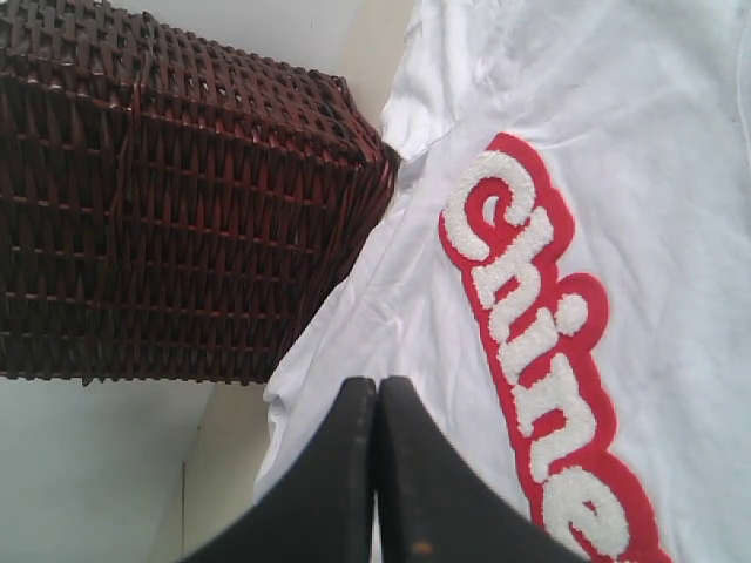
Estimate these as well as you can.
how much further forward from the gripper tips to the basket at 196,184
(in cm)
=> Around 33.2 cm forward.
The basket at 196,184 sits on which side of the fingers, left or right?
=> Left!
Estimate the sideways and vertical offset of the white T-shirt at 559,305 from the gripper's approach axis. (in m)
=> The in-plane displacement from the gripper axis to the white T-shirt at 559,305 amounts to 0.091 m right and 0.045 m down.
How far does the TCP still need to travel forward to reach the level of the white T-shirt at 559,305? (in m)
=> 0.157 m more.
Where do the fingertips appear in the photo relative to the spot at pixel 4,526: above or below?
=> The fingertips appear above the spot at pixel 4,526 in the photo.
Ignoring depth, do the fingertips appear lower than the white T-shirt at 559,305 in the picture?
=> Yes.
